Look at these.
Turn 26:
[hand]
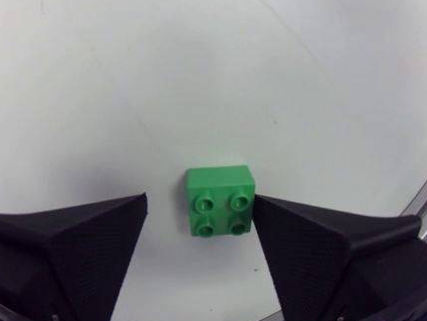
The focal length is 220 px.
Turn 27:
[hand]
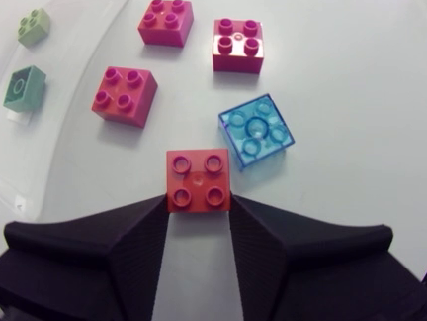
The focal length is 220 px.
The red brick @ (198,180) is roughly 3.0 centimetres across.
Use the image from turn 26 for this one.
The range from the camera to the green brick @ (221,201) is 9.8 centimetres.
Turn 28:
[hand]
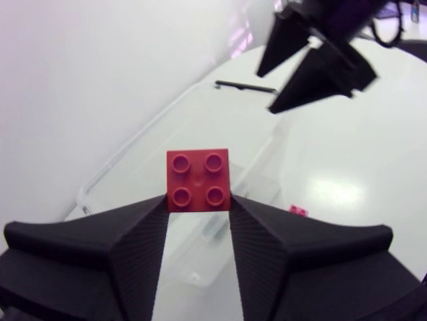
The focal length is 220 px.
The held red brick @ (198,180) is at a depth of 10.3 centimetres.
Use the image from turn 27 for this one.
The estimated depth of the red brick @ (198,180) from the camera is 10.6 centimetres.
